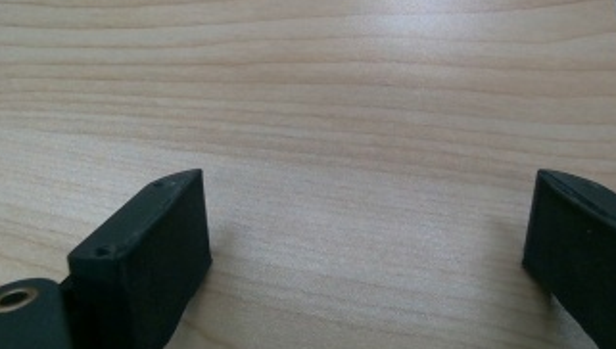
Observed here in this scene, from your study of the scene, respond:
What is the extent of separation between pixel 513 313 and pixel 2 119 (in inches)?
5.90

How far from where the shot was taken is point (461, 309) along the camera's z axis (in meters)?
0.095

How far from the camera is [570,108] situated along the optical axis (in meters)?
0.118

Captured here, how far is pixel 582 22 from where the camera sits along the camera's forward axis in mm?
135

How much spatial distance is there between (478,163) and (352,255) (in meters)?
0.044

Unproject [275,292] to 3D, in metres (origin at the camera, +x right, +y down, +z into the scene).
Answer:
(-0.008, 0.028, 0.100)

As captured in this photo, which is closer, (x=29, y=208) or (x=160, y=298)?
(x=160, y=298)

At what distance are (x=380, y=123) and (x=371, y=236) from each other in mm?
35

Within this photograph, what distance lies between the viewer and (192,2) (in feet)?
0.485

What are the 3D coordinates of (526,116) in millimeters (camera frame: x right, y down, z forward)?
(64, -17, 118)

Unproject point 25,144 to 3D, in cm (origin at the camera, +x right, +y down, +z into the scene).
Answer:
(-8.0, -0.9, 12.4)

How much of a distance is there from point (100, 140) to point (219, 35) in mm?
50

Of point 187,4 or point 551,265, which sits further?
point 187,4

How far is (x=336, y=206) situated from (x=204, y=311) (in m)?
0.041

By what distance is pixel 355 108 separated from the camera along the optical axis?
0.123m

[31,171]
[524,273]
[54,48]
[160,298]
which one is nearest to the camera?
[160,298]

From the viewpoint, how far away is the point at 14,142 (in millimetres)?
124

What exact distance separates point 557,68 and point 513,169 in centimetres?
4.2

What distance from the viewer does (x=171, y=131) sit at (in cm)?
12.3

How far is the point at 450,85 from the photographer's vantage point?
12.5 cm

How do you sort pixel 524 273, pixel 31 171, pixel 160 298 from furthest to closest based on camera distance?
1. pixel 31 171
2. pixel 524 273
3. pixel 160 298

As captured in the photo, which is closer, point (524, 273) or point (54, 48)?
point (524, 273)

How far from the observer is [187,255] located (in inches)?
3.19
